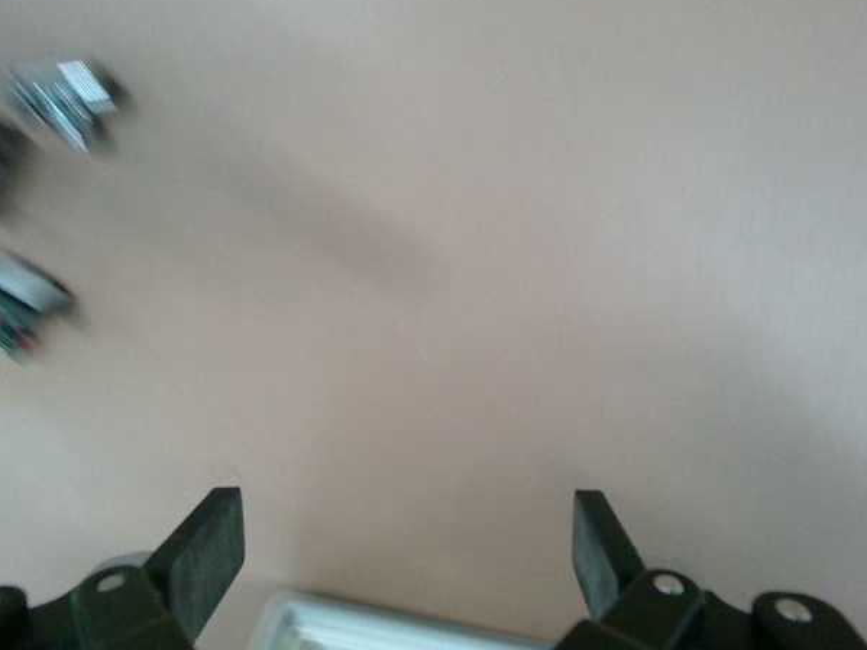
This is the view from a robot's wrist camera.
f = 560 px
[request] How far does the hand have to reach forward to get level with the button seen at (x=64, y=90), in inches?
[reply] around 6.9 inches
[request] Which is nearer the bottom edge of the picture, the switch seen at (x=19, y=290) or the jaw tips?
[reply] the jaw tips
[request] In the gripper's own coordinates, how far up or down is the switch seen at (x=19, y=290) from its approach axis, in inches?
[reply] up by 2.3 inches
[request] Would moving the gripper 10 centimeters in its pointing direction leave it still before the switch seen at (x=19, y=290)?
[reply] yes
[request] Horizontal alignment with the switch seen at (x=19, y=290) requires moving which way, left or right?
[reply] left
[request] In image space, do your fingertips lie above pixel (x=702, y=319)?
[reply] no
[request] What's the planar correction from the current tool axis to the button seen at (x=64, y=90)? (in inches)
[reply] left by 8.3 inches, then up by 6.9 inches
